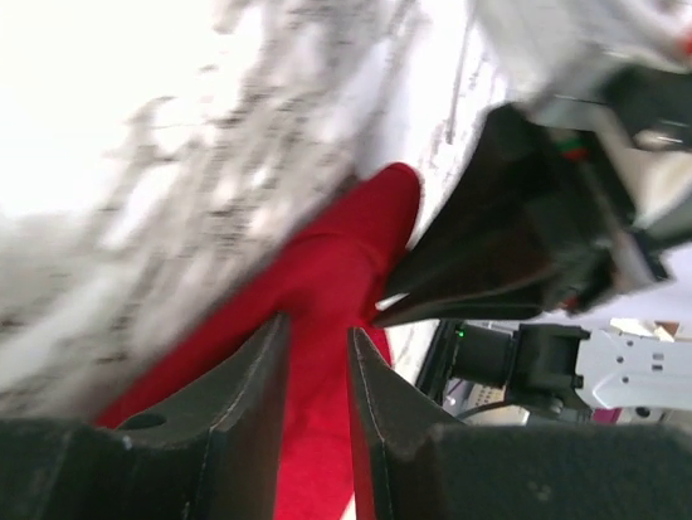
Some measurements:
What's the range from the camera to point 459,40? 0.346 m.
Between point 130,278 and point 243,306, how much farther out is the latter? 0.037 m.
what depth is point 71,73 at 0.085 m.
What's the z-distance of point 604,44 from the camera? 0.098 m.
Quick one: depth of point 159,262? 0.113 m.
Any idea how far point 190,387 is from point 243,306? 0.051 m.
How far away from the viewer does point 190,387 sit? 0.092 m.
